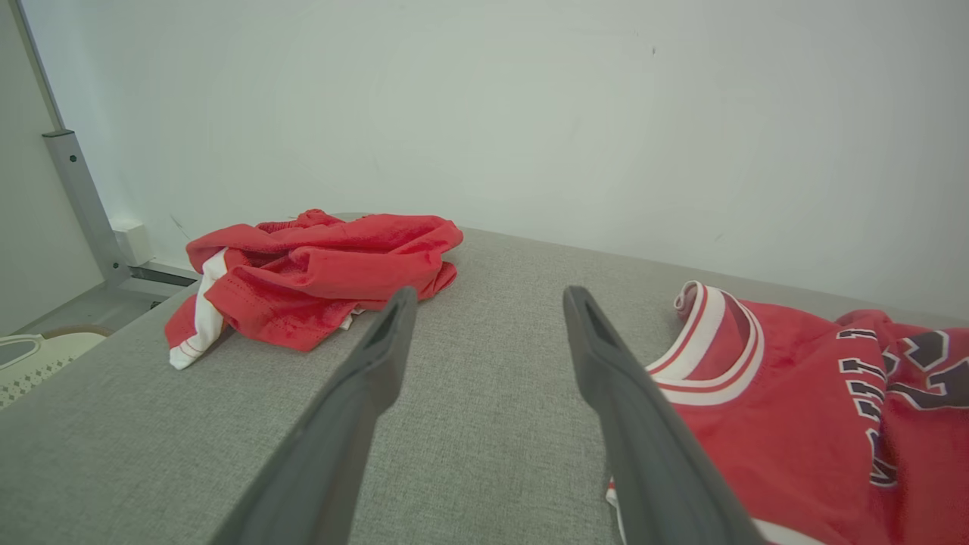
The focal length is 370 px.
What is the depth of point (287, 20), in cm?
55.9
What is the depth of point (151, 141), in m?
0.695
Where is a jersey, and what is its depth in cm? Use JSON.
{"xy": [819, 402], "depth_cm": 22.0}
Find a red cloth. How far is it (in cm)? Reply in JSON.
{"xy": [318, 266], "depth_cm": 24.5}
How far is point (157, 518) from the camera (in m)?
0.170
